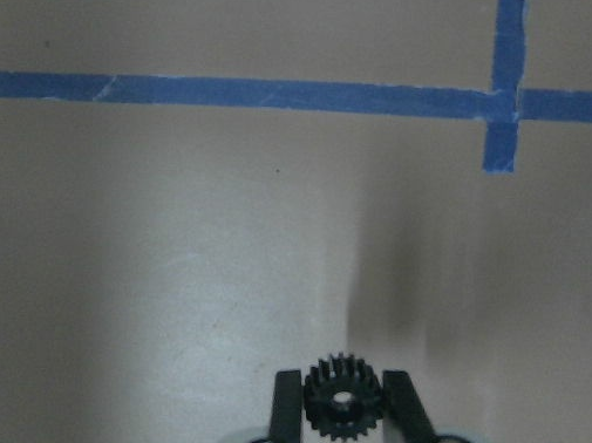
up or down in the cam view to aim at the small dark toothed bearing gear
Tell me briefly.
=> Should be up.
